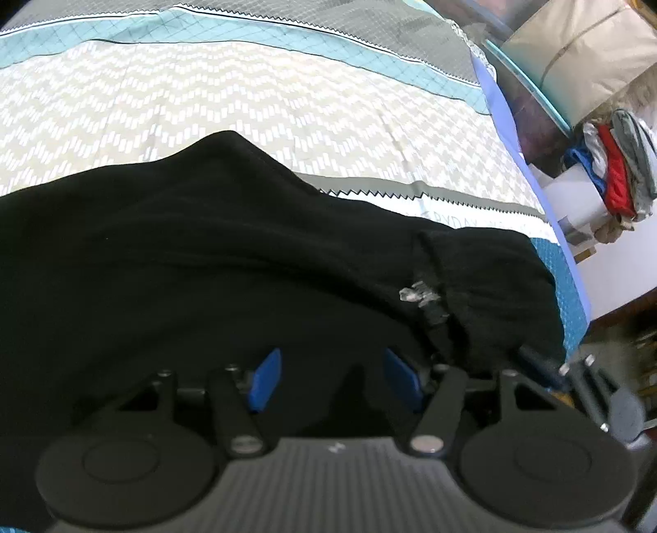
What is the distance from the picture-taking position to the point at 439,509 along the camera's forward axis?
41 mm

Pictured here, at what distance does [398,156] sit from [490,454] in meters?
0.30

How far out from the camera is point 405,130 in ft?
1.11

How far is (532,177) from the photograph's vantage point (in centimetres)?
50.3

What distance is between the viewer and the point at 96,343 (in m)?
0.12

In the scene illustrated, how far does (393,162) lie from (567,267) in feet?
1.23

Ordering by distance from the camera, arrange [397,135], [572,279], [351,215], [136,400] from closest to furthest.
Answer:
[136,400] → [351,215] → [397,135] → [572,279]

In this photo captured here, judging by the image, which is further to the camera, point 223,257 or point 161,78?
point 161,78

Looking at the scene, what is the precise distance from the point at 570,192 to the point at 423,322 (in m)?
0.57

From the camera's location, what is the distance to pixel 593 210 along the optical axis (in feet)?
1.49

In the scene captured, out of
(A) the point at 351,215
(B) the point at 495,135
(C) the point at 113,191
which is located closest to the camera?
(C) the point at 113,191

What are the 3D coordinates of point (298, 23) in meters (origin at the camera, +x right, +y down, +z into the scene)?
(-0.058, -0.405, 0.348)

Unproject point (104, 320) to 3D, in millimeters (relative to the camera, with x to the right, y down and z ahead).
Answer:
(-125, 21, 129)

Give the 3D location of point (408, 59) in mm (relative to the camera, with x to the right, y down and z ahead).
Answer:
(137, -418, 450)

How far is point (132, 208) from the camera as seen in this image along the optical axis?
0.14 meters

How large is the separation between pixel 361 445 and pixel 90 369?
144 mm

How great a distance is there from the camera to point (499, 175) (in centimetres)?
40.4

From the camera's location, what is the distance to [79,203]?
13.3 centimetres

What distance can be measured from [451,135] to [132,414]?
1.564 feet

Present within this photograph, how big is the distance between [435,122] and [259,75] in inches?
10.42

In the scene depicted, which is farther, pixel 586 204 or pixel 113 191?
pixel 586 204

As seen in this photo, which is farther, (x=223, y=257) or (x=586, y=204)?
(x=586, y=204)

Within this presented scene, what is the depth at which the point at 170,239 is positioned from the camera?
0.472 feet
